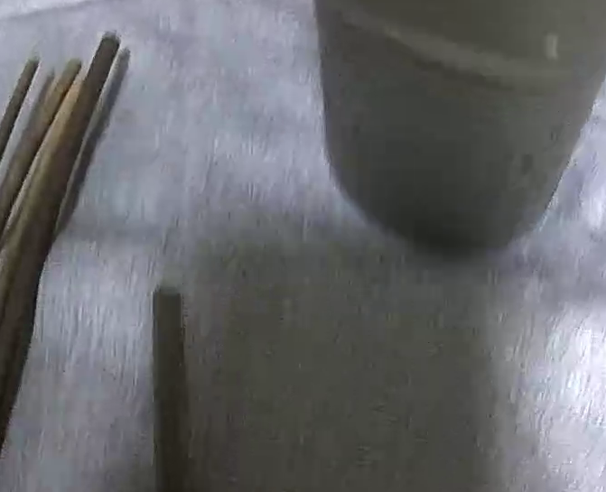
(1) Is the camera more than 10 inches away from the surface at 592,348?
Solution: No
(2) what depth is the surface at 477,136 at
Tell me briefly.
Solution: Roughly 4.6 inches.
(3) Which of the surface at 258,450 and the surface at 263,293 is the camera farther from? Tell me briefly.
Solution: The surface at 263,293, it's more distant.
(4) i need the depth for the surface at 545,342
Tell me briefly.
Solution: I'd estimate 5.5 inches.
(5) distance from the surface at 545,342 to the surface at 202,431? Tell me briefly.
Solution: Somewhere around 3.7 inches.
